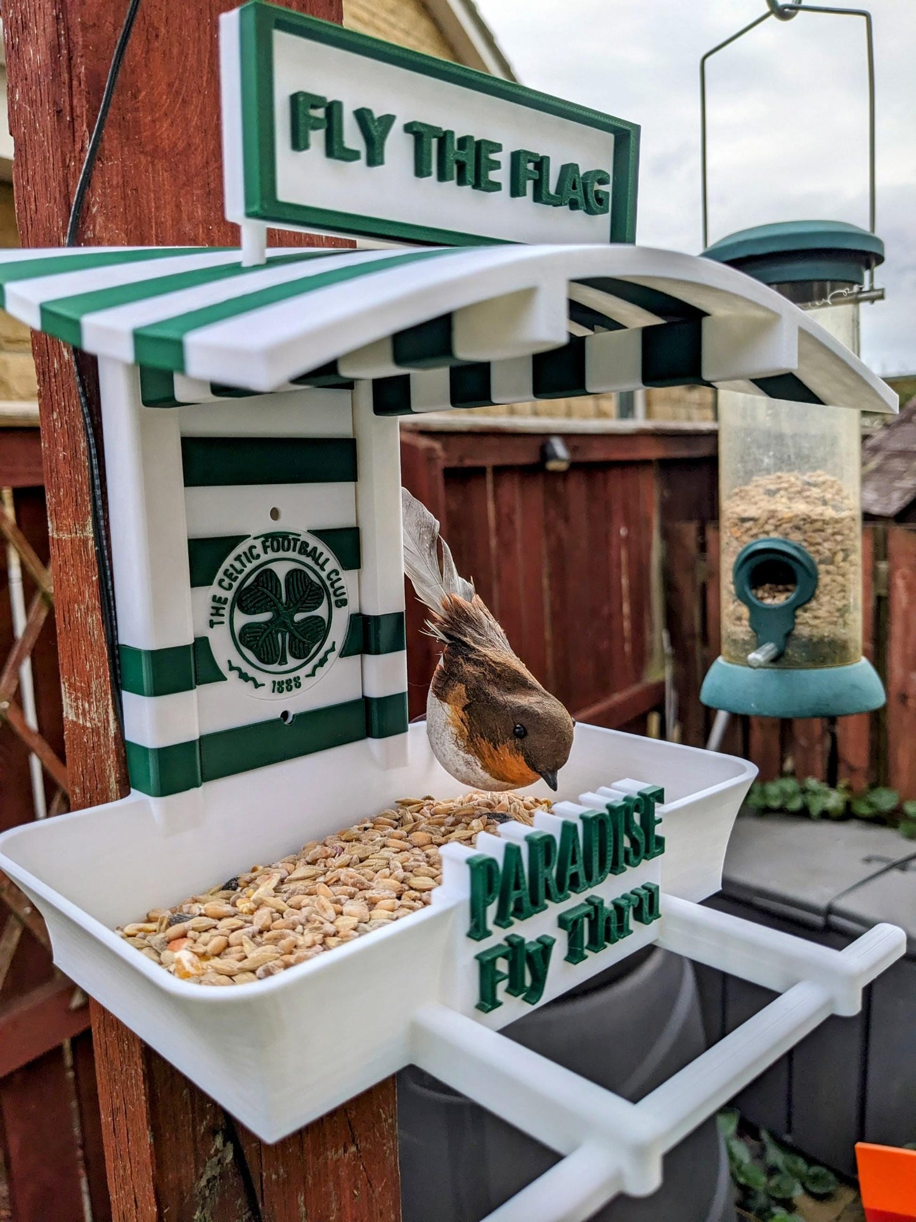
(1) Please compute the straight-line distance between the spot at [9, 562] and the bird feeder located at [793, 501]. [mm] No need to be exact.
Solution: 447 mm.
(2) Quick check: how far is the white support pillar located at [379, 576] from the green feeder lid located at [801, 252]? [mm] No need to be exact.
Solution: 350 mm.
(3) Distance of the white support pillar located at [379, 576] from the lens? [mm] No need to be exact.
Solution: 501 mm.
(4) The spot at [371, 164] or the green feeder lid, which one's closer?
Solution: The spot at [371, 164].
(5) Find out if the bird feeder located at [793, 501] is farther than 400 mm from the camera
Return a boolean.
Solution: True
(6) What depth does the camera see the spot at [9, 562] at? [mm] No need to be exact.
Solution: 658 mm.
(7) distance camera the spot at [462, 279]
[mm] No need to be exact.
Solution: 358 mm.
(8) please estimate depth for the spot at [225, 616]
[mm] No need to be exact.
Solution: 465 mm.
